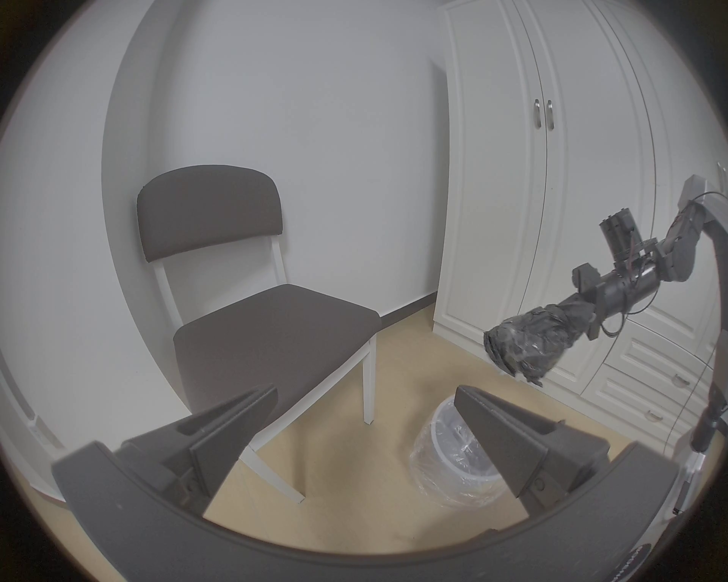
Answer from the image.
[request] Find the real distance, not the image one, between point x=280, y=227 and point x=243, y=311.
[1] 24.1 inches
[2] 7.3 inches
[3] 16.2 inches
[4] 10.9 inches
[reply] 4
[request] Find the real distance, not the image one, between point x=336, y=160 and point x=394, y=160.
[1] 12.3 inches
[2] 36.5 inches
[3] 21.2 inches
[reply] 1
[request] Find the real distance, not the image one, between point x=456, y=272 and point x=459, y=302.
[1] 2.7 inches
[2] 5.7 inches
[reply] 2
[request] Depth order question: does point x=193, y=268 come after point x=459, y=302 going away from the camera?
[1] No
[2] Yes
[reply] 1
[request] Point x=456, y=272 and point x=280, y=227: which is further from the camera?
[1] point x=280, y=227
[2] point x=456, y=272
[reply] 2
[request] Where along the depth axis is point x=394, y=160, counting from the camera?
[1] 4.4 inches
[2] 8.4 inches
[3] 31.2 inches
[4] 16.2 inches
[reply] 3
